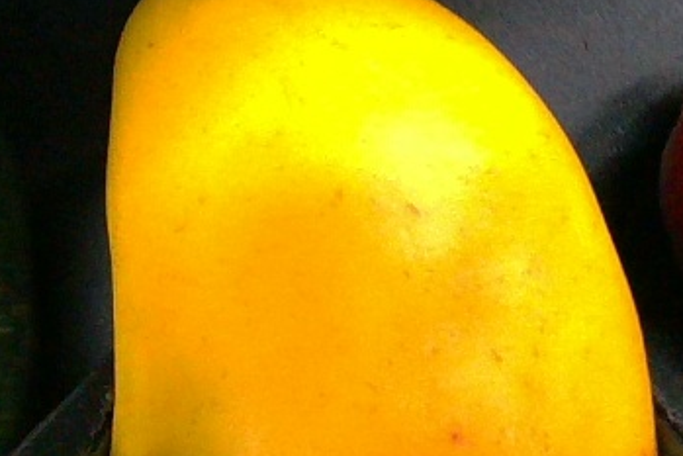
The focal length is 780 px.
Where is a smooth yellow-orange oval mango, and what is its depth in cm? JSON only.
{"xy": [384, 445], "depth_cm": 6.7}
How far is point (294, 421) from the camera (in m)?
0.07
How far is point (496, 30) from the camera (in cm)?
14.9
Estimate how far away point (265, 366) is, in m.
0.07
